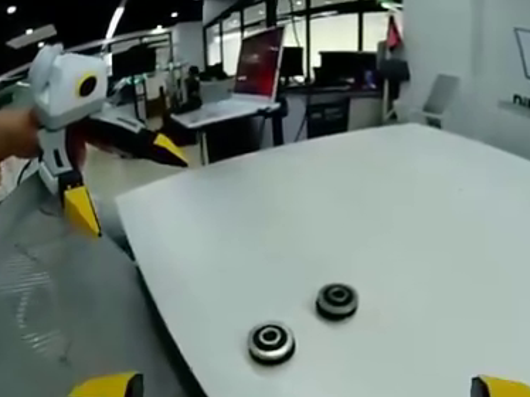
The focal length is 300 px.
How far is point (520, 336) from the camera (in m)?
0.259
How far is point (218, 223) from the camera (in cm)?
45.8
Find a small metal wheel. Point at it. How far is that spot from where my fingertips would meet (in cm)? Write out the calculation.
Where the fingertips would meet: at (316, 367), depth ≈ 12.5 cm
Small metal wheel: at (271, 340), depth ≈ 25.3 cm
Forward = object depth - fingertip depth = 25.3 - 12.5 = 12.8 cm
Right of the fingertips ≈ -3.6 cm
Down from the fingertips ≈ 3.6 cm
Distance = √(forward² + right² + down²) = √(12.8² + (-3.6)² + 3.6²) = 13.8 cm
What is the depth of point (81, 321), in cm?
26.7
